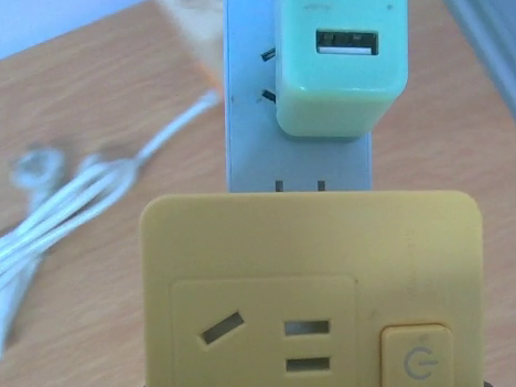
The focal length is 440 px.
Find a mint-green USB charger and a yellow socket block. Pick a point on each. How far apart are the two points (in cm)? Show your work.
Mint-green USB charger: at (340, 39), depth ≈ 8.3 cm
Yellow socket block: at (315, 318), depth ≈ 7.3 cm
Difference across the image ≈ 5.2 cm
Depth difference = 8.3 − 7.3 = 1.0 cm
Total distance = √(difference across the image² + depth difference²) = √(5.2² + 1.0²) = 5.3 cm
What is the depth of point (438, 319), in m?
0.076
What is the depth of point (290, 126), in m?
0.099
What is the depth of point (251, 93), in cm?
11.0
